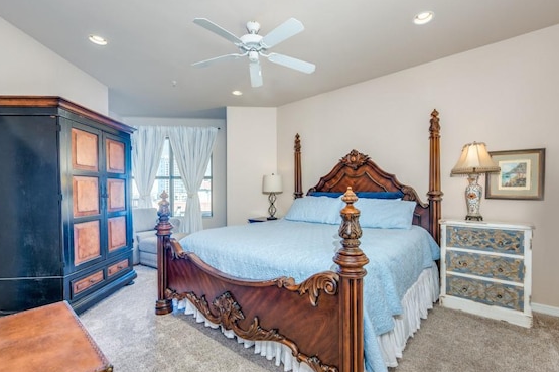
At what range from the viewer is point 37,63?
2.90 meters

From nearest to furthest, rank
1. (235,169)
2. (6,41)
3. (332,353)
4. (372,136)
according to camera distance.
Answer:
(332,353) → (6,41) → (372,136) → (235,169)

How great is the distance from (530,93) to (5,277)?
5.03 metres

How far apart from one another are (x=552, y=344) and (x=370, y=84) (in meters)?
3.22

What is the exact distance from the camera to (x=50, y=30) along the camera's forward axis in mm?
2661

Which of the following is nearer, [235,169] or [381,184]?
[381,184]

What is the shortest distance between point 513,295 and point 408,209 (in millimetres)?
1137

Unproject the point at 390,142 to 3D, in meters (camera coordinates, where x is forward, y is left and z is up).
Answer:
(3.54, -1.45, 0.56)

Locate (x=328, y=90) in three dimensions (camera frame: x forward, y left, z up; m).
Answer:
(4.10, -0.74, 1.41)

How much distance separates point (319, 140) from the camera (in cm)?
431

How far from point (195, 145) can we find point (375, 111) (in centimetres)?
369

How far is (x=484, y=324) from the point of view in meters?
2.25

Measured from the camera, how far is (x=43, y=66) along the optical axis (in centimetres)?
298

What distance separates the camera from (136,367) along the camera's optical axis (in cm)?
187

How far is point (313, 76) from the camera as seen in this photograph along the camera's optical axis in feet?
11.7

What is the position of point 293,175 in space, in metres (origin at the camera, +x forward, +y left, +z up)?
(4.66, -0.25, 0.16)

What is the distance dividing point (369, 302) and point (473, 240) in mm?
1622

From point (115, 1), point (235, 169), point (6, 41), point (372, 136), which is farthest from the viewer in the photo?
point (235, 169)

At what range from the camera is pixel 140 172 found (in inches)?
223

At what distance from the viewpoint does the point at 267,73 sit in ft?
11.4

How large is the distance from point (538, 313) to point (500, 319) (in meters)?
0.52

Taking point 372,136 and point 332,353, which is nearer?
point 332,353

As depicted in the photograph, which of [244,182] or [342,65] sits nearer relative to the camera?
[342,65]
